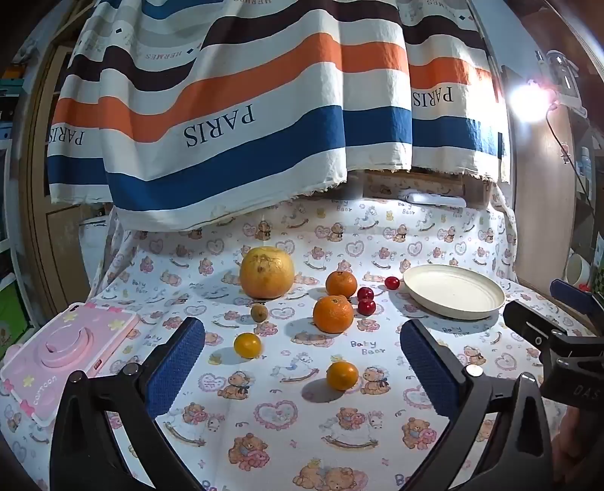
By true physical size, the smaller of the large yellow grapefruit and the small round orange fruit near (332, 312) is the small round orange fruit.
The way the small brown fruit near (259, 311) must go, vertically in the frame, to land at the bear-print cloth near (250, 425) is down.
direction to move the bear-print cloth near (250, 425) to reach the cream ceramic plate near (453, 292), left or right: right
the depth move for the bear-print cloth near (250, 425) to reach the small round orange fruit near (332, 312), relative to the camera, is farther
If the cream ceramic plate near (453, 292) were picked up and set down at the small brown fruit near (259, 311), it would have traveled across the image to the left.
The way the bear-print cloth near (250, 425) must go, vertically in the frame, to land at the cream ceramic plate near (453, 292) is up.
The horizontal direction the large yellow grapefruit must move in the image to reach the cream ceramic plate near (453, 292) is right.
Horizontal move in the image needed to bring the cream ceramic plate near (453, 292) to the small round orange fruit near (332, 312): left.
